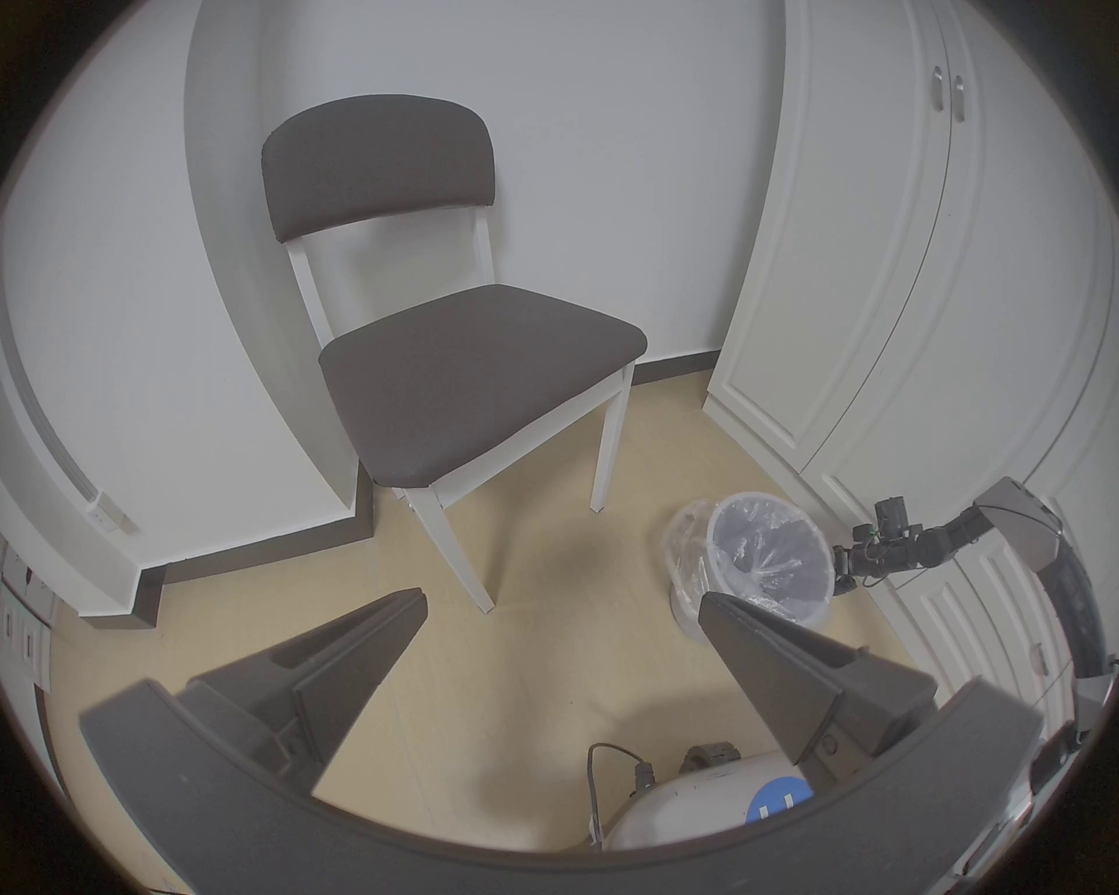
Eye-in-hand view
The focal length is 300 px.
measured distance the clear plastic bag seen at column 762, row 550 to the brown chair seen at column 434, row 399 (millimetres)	571
